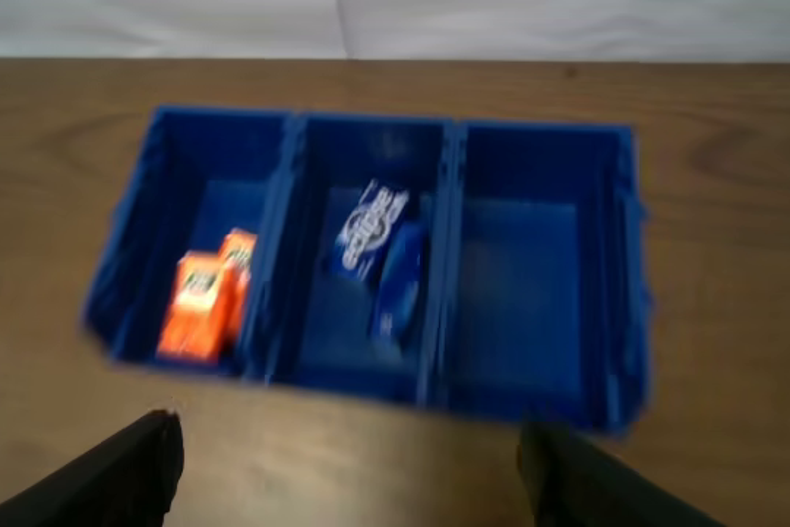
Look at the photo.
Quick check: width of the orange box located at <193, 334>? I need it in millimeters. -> About 40mm
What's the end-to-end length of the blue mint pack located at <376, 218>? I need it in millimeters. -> About 69mm
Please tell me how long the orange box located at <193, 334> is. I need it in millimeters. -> About 65mm
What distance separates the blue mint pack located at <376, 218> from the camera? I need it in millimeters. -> About 326mm
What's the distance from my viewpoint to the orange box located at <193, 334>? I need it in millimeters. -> About 292mm
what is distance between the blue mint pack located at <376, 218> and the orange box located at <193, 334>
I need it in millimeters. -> About 139mm
